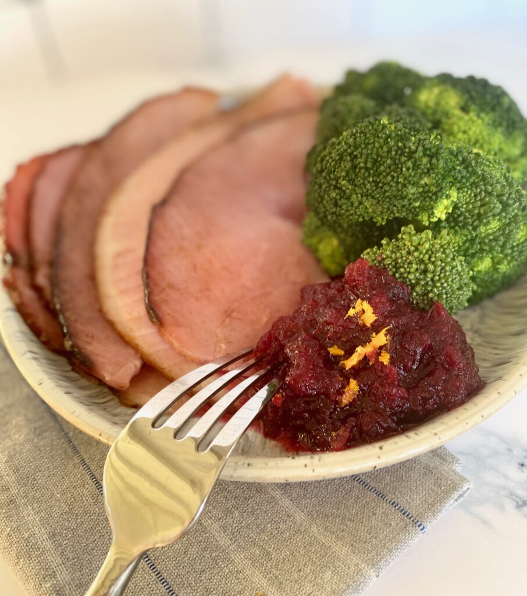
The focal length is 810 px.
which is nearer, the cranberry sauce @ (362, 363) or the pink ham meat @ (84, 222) The cranberry sauce.
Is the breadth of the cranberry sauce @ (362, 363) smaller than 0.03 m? No.
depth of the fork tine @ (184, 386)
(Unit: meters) 0.225 m.
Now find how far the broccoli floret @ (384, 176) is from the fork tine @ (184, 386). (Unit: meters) 0.085 m.
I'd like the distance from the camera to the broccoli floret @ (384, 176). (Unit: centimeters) 24.1 cm.
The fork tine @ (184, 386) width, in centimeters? 0.4 cm.
